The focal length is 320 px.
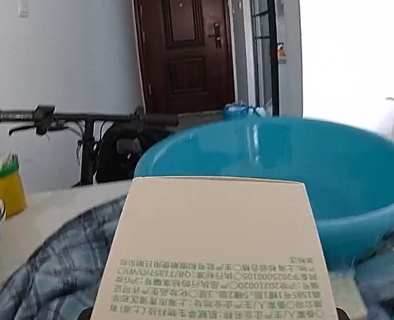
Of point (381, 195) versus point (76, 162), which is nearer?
point (381, 195)

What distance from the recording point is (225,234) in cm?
8.5

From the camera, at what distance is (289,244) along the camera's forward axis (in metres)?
0.08

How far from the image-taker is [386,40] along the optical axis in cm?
143.7

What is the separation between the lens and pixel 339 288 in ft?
0.70

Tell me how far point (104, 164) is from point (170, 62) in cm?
314.8

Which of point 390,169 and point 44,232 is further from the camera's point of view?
point 44,232

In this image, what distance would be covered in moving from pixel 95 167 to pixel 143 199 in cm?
79.1

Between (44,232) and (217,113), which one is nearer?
(44,232)

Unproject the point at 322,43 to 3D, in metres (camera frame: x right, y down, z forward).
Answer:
(0.625, -0.606, 1.469)

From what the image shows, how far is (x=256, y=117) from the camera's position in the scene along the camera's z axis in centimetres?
52.0

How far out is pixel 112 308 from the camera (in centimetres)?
6.8

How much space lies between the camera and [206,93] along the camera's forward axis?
429.1cm

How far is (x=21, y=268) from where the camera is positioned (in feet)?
1.03

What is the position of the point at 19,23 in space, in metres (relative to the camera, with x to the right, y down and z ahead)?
(-0.764, -0.607, 1.147)

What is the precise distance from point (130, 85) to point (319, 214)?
329.5cm

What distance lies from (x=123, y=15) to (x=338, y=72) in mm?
2572
